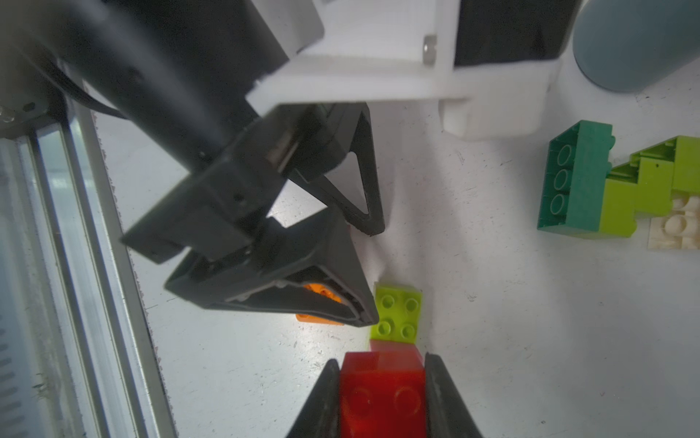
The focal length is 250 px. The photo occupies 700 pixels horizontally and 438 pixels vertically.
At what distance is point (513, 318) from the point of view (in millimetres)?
175

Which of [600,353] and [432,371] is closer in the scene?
[432,371]

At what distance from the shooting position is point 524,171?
7.11 inches

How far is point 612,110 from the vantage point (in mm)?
180

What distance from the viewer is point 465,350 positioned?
0.176 metres

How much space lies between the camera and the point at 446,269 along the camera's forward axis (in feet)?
0.590

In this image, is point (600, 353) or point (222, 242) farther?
point (600, 353)

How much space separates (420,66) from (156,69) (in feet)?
0.218

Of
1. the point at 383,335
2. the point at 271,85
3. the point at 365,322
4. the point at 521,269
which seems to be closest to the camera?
the point at 271,85

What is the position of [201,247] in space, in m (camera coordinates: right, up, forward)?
(-0.050, -0.005, 0.074)

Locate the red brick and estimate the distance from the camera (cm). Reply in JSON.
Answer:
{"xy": [382, 394], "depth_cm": 7.7}

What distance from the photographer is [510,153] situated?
18.2 centimetres

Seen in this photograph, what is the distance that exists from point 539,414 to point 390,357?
0.518 feet

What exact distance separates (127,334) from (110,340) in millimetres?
15

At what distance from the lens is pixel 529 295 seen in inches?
6.90

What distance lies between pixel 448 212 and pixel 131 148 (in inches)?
10.41

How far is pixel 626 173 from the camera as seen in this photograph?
6.18 inches

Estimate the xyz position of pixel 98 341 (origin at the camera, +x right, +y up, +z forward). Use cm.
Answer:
(-21.2, -8.3, 19.4)
